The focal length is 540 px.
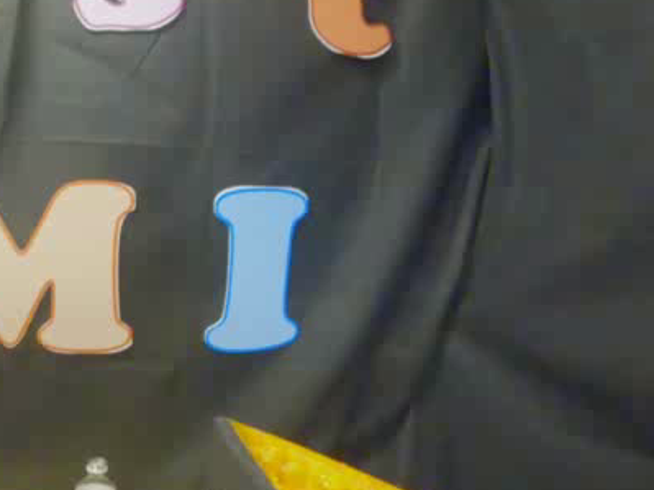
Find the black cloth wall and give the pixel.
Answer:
[605,235]

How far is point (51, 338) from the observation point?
28.94 inches

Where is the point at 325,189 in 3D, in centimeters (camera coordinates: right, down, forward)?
(-0.1, -10.7, 92.1)

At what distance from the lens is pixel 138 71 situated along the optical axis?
79.6 centimetres

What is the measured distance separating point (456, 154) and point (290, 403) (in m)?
0.59

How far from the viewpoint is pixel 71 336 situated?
29.45 inches

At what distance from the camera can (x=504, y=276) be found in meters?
0.96

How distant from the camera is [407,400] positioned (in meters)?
1.00

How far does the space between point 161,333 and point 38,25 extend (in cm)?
64.1

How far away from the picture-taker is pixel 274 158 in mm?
884

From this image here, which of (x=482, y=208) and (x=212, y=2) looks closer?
(x=212, y=2)

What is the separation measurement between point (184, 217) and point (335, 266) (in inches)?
11.15

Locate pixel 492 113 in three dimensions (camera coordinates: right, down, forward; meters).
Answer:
(0.362, -0.279, 1.025)

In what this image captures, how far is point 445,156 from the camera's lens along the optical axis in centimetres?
97.6

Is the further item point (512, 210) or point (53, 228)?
point (512, 210)

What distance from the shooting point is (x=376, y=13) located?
3.189ft

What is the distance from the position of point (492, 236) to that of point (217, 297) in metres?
0.54

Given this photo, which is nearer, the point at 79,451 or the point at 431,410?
the point at 79,451
